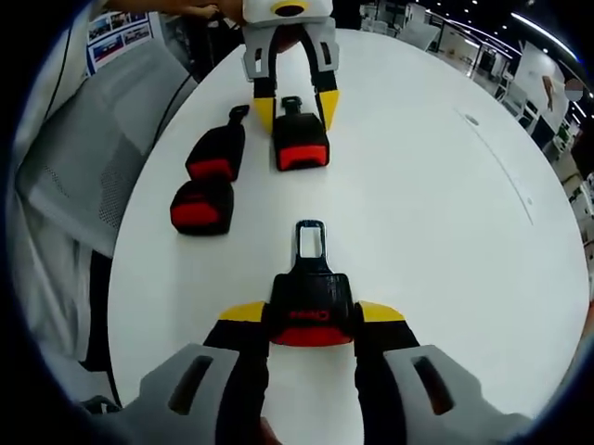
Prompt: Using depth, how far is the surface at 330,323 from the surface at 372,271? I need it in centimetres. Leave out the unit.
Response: 6.1

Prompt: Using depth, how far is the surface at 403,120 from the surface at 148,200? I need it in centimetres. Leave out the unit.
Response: 36.6

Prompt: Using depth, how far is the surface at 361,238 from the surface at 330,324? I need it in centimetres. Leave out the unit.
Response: 8.1

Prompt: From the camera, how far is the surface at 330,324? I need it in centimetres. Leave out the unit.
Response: 10.4

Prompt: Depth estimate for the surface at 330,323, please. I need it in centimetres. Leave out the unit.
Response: 10.4

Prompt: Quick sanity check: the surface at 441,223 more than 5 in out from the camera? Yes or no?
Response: Yes.

